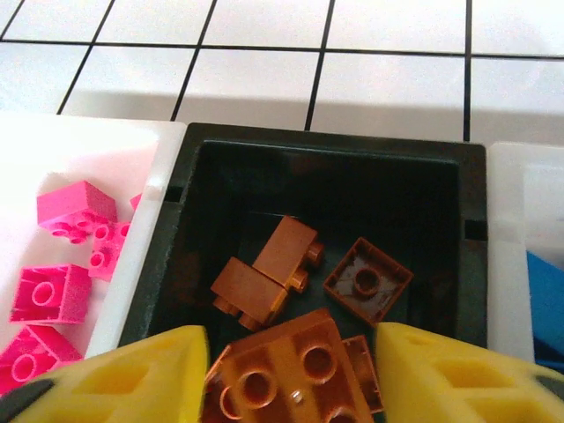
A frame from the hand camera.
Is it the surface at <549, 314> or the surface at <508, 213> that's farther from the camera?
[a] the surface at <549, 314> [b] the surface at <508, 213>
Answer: [a] the surface at <549, 314>
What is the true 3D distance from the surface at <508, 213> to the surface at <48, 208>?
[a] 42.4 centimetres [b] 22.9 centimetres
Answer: [b] 22.9 centimetres
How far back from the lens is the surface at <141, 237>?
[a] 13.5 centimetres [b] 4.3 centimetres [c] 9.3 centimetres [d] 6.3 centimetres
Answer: [a] 13.5 centimetres
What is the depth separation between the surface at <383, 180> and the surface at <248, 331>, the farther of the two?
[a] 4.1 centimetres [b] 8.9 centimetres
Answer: [a] 4.1 centimetres
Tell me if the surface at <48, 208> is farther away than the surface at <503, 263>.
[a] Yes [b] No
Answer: [a] Yes
